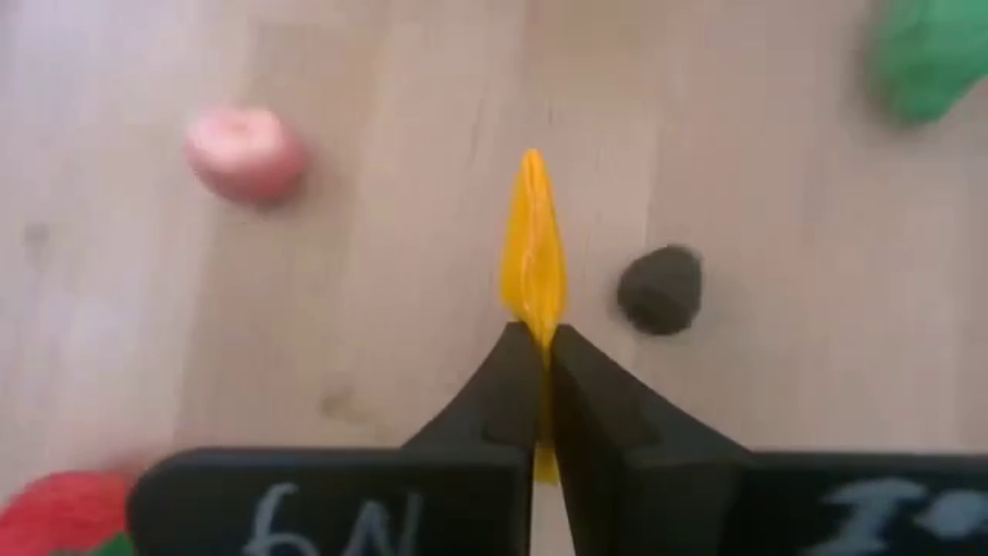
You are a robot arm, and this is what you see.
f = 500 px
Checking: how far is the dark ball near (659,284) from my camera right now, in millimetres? Roughly 134 millimetres
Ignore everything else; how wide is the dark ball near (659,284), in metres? Roughly 0.022 metres
